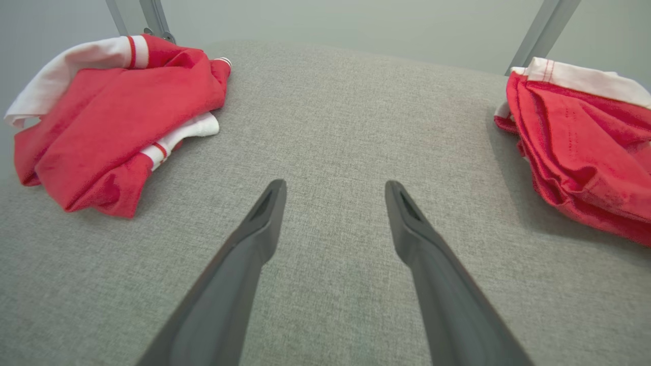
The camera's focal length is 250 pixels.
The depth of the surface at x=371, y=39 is 633 mm.
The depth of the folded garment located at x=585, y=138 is 161 mm.
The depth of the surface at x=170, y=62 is 237 mm.
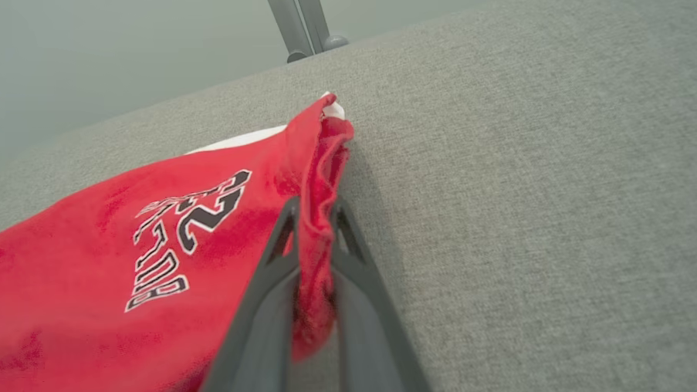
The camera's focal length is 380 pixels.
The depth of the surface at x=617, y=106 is 196 mm.
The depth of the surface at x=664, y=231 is 152 mm.
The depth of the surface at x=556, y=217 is 164 mm.
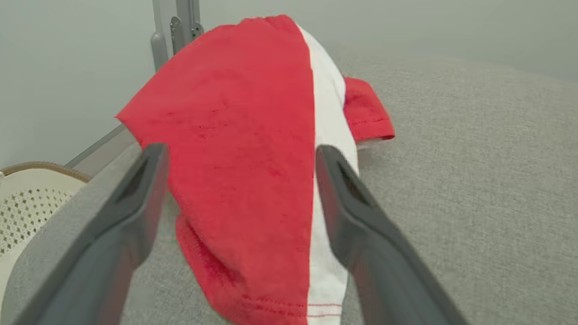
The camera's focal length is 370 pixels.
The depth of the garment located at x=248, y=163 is 227 mm.
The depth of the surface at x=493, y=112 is 364 mm.
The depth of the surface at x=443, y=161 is 301 mm.
